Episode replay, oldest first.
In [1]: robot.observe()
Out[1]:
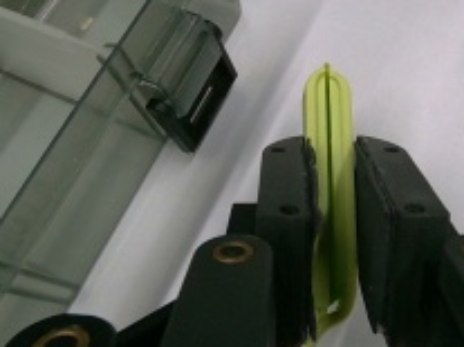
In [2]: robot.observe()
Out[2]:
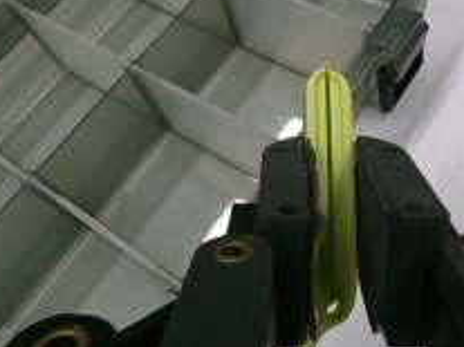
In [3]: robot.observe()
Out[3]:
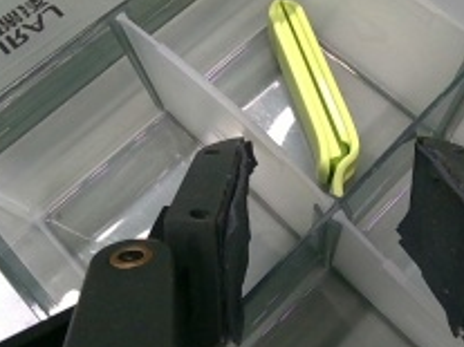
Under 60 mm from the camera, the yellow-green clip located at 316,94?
nope

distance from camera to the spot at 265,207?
130 mm or so.

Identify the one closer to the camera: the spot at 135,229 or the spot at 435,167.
The closer one is the spot at 435,167.

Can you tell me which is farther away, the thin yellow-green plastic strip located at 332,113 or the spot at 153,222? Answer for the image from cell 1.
The spot at 153,222 sits farther back.

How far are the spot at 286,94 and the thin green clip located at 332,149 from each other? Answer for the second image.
I get 108 mm.

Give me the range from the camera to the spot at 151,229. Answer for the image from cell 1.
Maybe 135 mm.

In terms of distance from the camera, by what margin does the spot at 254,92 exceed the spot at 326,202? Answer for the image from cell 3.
Looks like 59 mm.

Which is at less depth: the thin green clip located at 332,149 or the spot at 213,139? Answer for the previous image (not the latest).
The thin green clip located at 332,149, I think.

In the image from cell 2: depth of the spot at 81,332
64 mm from the camera.

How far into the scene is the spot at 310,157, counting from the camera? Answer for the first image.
The depth is 93 mm.

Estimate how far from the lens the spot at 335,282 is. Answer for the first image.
Looks like 85 mm.

